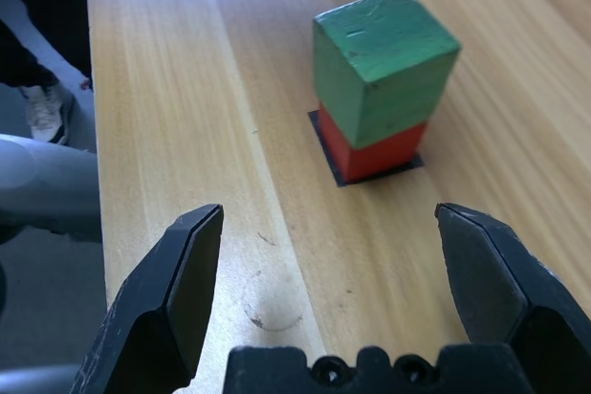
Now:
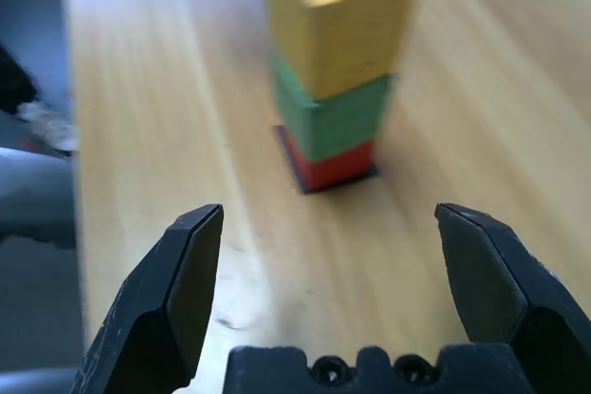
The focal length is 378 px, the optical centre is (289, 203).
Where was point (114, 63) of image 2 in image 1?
[138, 46]
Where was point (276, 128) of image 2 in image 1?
[313, 113]
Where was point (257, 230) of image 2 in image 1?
[291, 222]
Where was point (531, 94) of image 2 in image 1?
[587, 81]
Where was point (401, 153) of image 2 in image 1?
[445, 142]
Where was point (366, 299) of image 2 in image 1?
[412, 299]
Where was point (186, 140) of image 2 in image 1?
[213, 125]
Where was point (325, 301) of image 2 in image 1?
[366, 300]
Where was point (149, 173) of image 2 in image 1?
[175, 160]
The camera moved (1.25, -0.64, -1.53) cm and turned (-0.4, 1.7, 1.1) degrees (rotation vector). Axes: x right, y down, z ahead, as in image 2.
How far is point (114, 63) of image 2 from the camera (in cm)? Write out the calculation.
In image 1: (138, 46)
Lens distortion: small
With the camera's turn undone = (138, 46) rotated by (0.4, -1.7, -1.1) degrees = (121, 44)
Shift in y = 44 − 63 = -19 px
Pixels from centre = 44 − 203 = -159 px
Depth = (focal length × move down − pixels from centre × move ahead) / shift = (378 × (-0.64) − (-159) × (-1.53)) / (-19) = (-241.92 − 243.27) / (-19) = -485.19 / (-19) = 25.5 cm
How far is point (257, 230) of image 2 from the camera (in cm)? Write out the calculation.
In image 1: (291, 222)
Lens distortion: small
With the camera's turn undone = (291, 222) rotated by (0.4, -1.7, -1.1) degrees = (280, 219)
Shift in x = 280 − 257 = 23 px
Pixels from centre = 280 − 289 = -9 px
Depth = (focal length × move right − pixels from centre × move ahead) / shift = (378 × 1.25 − (-9) × (-1.53)) / 23 = (472.5 − 13.77) / 23 = 458.73 / 23 = 19.9 cm
